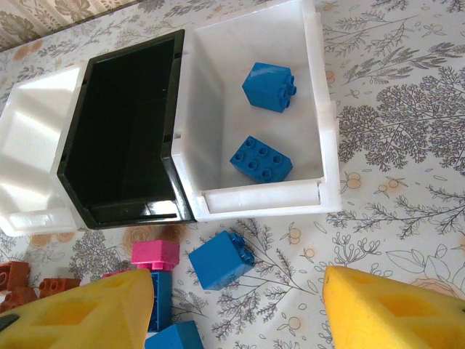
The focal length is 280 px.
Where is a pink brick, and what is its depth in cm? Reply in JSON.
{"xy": [158, 254], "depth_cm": 24.6}
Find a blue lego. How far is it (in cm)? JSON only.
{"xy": [221, 259], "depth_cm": 22.5}
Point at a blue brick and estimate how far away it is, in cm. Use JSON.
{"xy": [257, 160], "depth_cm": 25.8}
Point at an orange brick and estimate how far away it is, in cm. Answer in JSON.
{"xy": [51, 286], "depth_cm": 28.3}
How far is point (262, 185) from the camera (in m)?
0.22
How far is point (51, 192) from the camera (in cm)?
36.6
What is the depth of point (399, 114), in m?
0.25
